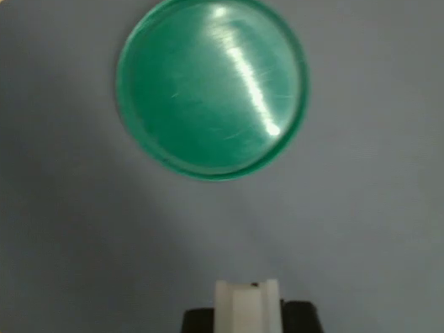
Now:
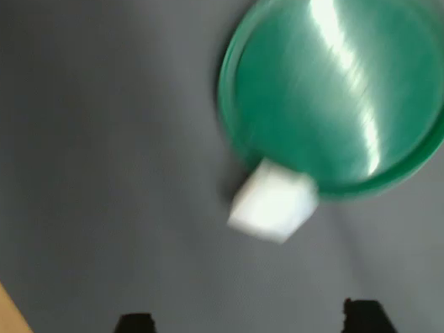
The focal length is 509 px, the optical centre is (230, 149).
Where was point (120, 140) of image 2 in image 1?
[57, 168]
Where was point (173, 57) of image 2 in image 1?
[84, 95]
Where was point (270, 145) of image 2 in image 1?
[173, 146]
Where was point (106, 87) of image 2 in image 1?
[38, 128]
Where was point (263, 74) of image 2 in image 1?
[154, 92]
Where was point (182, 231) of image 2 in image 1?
[122, 234]
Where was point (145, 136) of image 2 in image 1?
[76, 160]
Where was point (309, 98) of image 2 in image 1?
[194, 103]
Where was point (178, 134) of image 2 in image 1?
[101, 154]
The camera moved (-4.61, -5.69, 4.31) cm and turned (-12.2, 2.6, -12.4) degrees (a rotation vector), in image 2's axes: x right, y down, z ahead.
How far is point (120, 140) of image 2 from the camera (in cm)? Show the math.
In image 1: (57, 168)
Lens distortion: small
Without the rotation = (57, 168) rotated by (12.2, -2.6, 12.4) degrees = (39, 17)
Parallax in y = 17 - 140 = -123 px
Pixels from centre = 17 - 149 = -132 px
Depth = (focal length * move down - pixels from centre * move ahead) / parallax = (509 * (-5.69) - (-132) * 4.31) / (-123) = (-2896.21 - (-568.92)) / (-123) = -2327.29 / (-123) = 18.9 cm
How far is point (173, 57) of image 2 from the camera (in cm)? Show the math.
In image 1: (84, 95)
Lens distortion: small
Without the rotation = (84, 95) rotated by (12.2, -2.6, 12.4) degrees = (78, -55)
Parallax in y = -55 - 57 = -112 px
Pixels from centre = -55 - 149 = -204 px
Depth = (focal length * move down - pixels from centre * move ahead) / parallax = (509 * (-5.69) - (-204) * 4.31) / (-112) = (-2896.21 - (-879.24)) / (-112) = -2016.97 / (-112) = 18.0 cm
